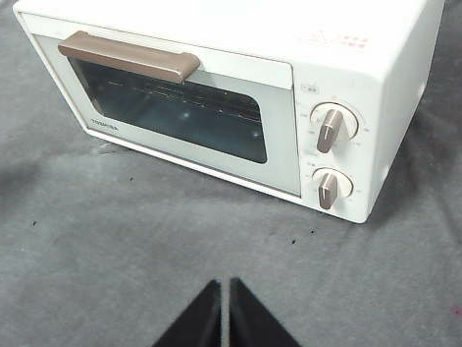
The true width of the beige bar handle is 2cm.
